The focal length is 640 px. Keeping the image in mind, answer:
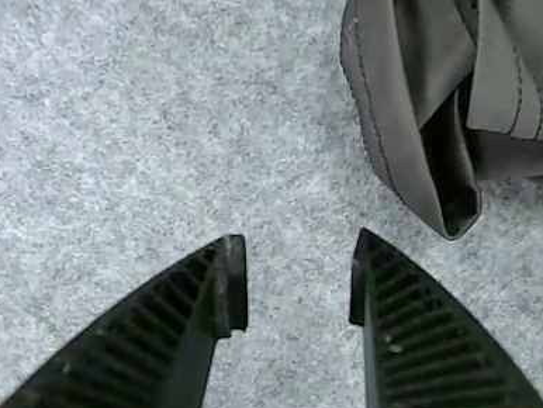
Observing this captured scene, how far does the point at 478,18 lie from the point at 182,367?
0.295 ft

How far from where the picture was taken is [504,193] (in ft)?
0.724

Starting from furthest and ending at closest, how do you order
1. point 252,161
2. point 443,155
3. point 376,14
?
point 252,161, point 443,155, point 376,14

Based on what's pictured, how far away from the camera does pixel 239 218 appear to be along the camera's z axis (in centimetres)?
22.8

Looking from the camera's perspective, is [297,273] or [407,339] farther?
[297,273]

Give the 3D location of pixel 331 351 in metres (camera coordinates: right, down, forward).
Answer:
(0.022, 0.055, 0.244)

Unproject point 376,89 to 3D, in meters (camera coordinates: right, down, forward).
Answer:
(0.026, -0.028, 0.155)

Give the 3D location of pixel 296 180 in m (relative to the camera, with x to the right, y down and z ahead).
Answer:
(0.009, -0.008, 0.222)

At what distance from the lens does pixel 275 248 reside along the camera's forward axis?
0.759 feet

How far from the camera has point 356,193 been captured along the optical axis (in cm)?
22.2

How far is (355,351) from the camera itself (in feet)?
0.799

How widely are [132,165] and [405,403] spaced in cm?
15.9

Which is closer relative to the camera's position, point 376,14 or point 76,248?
point 376,14

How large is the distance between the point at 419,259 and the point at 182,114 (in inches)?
3.86

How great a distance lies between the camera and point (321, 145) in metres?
0.217

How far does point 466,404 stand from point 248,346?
169mm

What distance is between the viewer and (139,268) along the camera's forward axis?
0.775 feet

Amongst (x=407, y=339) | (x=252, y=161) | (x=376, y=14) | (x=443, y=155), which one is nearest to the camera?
(x=407, y=339)

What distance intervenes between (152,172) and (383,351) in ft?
0.475

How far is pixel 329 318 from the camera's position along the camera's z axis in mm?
240

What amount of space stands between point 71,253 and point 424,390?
0.579 ft

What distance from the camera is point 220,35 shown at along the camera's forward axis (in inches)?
8.09

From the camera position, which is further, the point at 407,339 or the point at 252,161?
the point at 252,161
